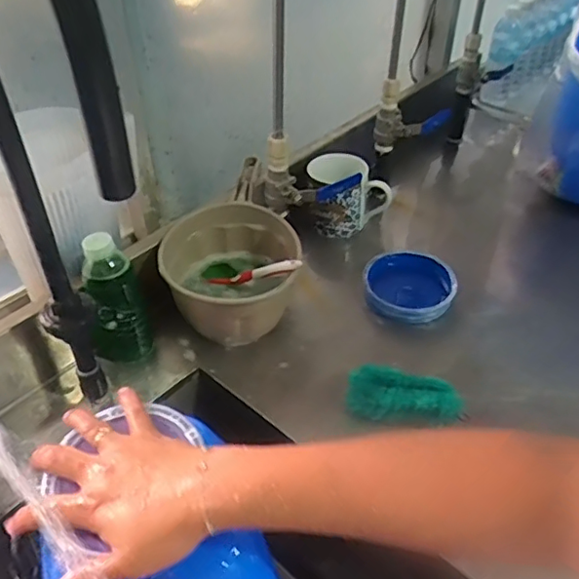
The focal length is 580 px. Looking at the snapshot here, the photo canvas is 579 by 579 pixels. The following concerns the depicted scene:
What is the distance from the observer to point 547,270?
3.122 feet

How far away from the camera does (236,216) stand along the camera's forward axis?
2.516 feet

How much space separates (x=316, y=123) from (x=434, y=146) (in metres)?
0.47

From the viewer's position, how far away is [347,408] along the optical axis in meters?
0.65

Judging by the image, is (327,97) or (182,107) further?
(327,97)

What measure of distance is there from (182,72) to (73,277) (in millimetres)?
323

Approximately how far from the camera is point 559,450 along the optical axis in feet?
1.10

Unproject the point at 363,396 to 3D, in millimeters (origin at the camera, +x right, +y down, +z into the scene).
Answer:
(81, 117, 633)

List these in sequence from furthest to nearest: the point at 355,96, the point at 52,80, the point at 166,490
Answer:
1. the point at 355,96
2. the point at 52,80
3. the point at 166,490

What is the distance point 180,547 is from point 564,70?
32.29 inches

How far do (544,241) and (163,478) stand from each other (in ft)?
2.63

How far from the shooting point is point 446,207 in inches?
43.82

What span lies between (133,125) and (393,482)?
1.752ft

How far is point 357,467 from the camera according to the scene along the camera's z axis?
0.35 m

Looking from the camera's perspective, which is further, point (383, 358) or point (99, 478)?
point (383, 358)

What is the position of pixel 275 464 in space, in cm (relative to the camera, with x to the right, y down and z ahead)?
(-0.9, 11.0, 36.1)

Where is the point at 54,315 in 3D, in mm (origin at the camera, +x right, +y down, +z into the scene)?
(-229, 25, 560)

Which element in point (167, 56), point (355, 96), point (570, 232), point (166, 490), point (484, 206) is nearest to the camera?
point (166, 490)

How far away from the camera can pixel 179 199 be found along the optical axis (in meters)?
0.86

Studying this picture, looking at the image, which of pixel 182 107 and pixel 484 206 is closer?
pixel 182 107

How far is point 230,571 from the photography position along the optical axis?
1.357 ft

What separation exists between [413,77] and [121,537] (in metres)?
1.09

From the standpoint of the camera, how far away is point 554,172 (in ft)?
3.07
